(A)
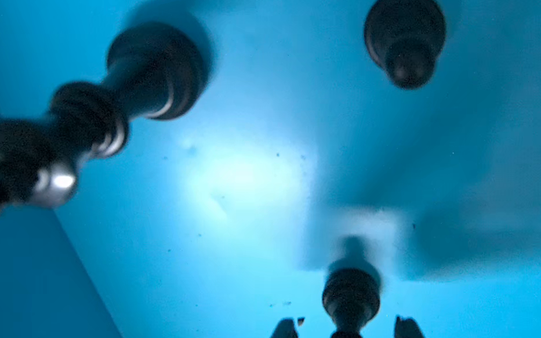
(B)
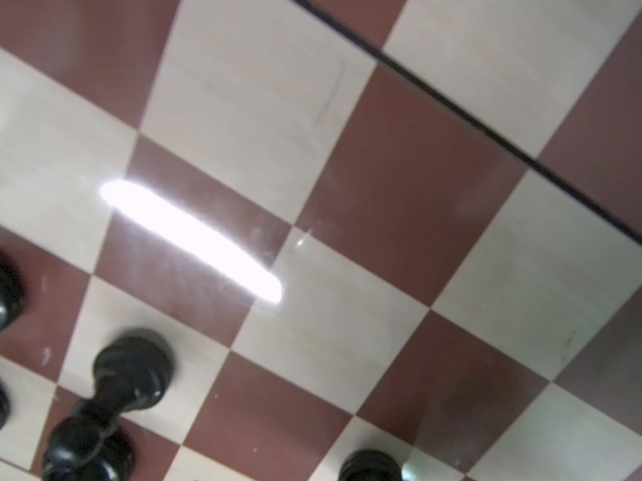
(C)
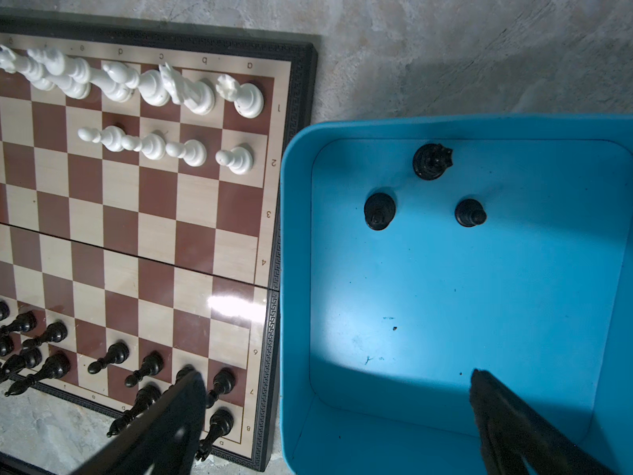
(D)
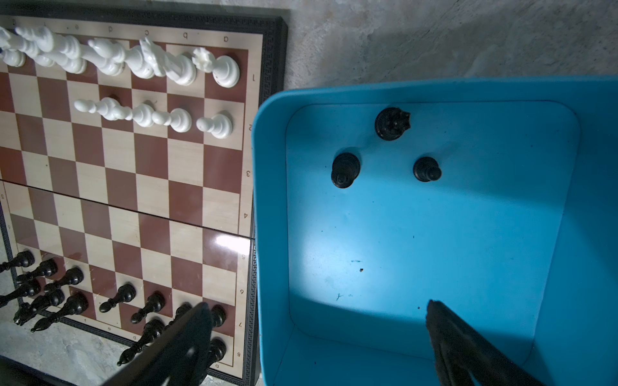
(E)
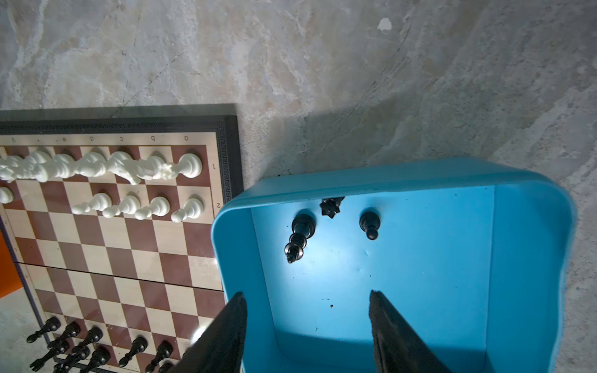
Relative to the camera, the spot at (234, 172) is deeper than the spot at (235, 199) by 44 mm.
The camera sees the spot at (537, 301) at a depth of 114 mm.
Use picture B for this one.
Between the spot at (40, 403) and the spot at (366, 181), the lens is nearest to the spot at (366, 181).
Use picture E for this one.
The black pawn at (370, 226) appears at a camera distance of 149 mm.
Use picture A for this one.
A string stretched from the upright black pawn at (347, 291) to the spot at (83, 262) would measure 77 mm.
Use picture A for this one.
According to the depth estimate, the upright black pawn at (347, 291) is 105 mm from the camera.
